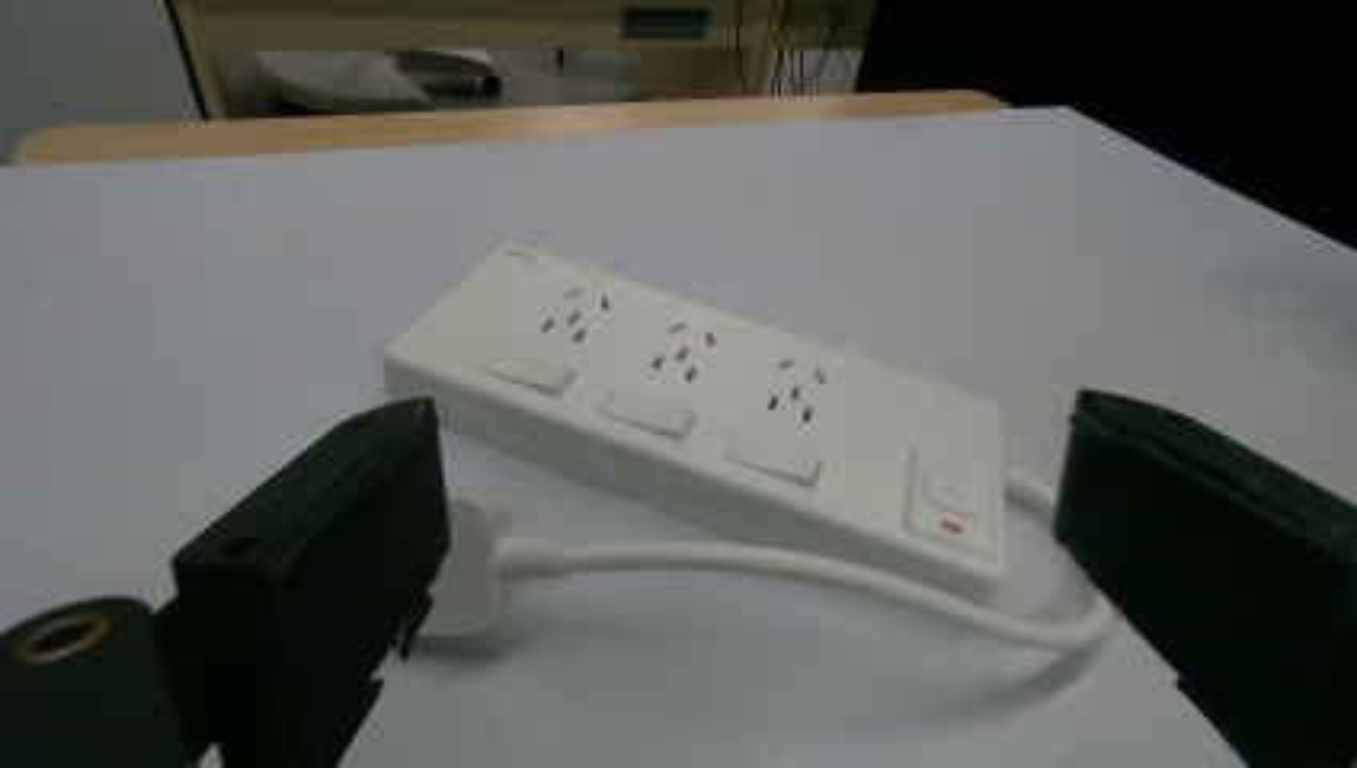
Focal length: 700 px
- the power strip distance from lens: 0.233 m
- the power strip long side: 0.210 m
